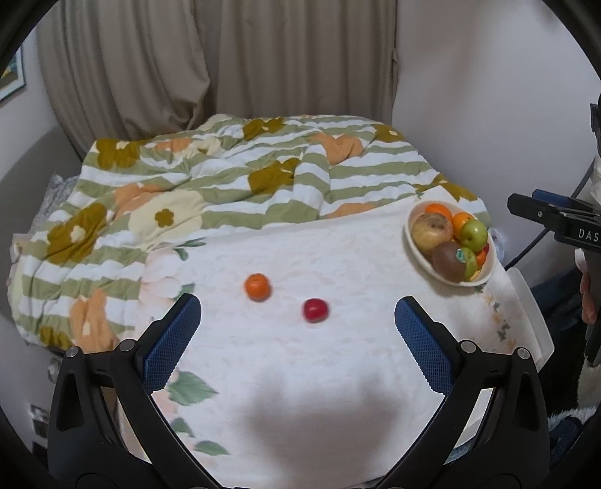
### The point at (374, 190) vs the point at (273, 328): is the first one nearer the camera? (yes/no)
No

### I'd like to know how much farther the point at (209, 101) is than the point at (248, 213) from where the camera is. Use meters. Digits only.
0.437

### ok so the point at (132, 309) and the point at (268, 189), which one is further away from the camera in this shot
point at (268, 189)

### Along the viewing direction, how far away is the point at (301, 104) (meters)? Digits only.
1.277

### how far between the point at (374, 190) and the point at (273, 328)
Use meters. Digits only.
0.593

